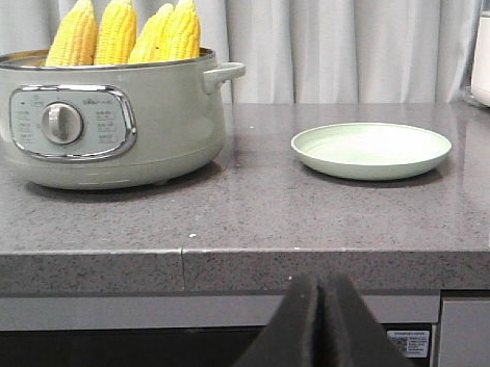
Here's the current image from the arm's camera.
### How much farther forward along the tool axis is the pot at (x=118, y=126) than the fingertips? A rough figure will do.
16 in

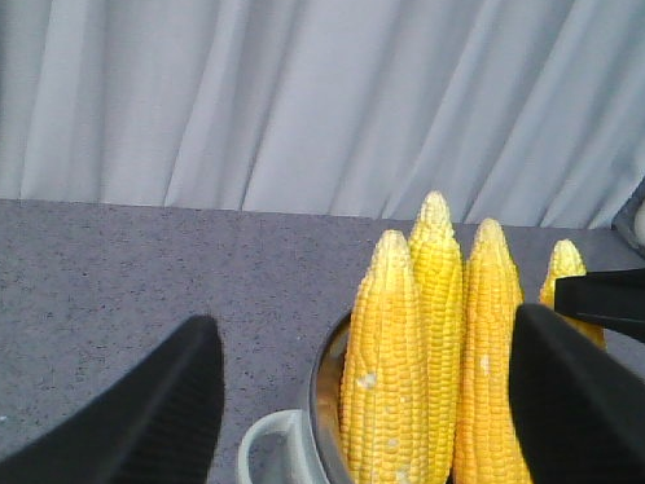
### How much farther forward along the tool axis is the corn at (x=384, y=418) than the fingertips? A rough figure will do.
7 in

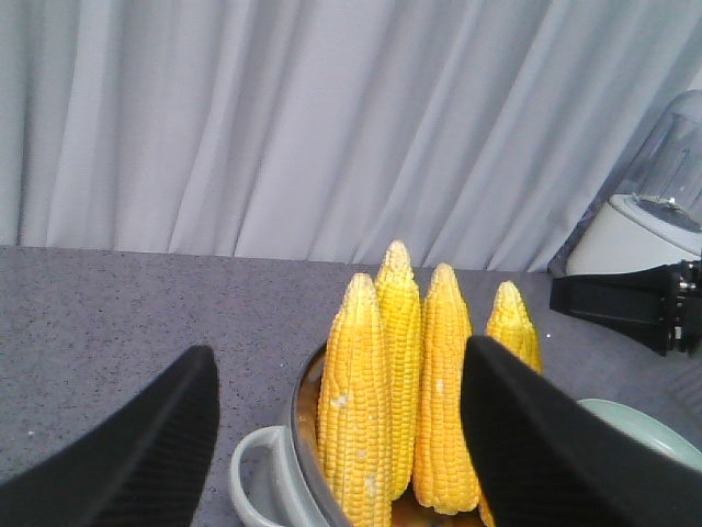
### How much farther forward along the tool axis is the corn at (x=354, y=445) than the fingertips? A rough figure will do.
7 in

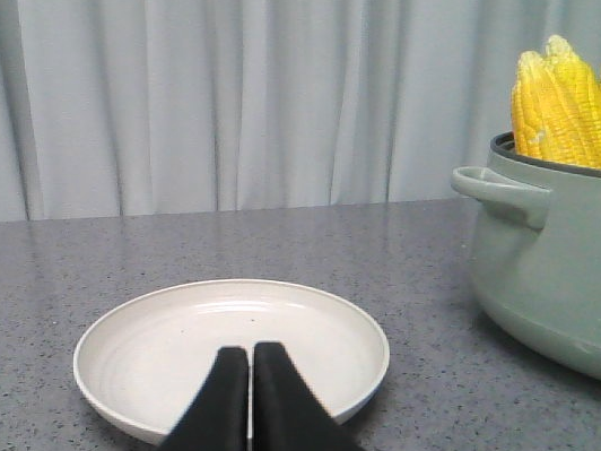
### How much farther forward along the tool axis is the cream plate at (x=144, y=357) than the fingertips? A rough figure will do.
9 in

